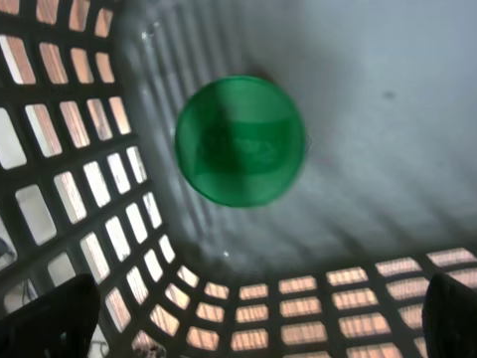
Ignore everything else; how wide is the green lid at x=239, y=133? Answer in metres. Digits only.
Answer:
0.062
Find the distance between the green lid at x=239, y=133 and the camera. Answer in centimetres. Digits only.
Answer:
15.5
